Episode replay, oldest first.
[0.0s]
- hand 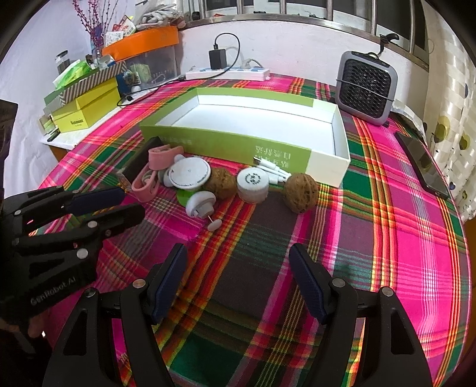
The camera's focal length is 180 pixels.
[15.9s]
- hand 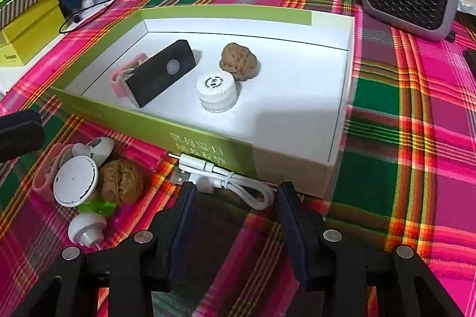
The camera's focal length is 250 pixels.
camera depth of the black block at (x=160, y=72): 0.193 meters.
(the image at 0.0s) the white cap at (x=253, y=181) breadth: 0.026 meters.
